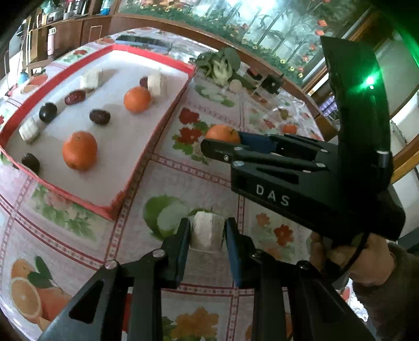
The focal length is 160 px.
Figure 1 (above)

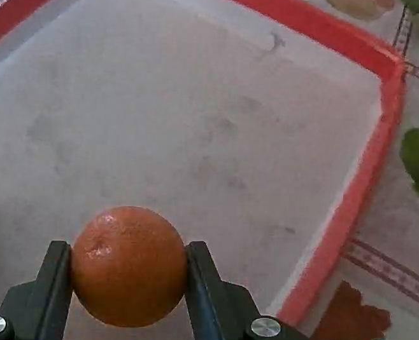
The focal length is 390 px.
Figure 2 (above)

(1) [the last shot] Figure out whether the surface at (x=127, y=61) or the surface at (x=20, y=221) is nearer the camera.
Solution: the surface at (x=20, y=221)
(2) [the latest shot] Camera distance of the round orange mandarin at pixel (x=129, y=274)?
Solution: 9.7 cm
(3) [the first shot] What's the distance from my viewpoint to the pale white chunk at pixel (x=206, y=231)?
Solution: 10.5 cm
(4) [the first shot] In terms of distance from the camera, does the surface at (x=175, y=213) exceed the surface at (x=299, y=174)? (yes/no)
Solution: yes
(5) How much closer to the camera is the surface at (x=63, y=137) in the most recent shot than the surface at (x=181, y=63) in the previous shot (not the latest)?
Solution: 7.6 cm
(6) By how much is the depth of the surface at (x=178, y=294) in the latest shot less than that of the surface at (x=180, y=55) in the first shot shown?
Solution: 22.8 cm
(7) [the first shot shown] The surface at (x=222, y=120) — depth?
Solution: 25.0 cm
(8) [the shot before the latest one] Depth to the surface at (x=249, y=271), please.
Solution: 6.7 cm
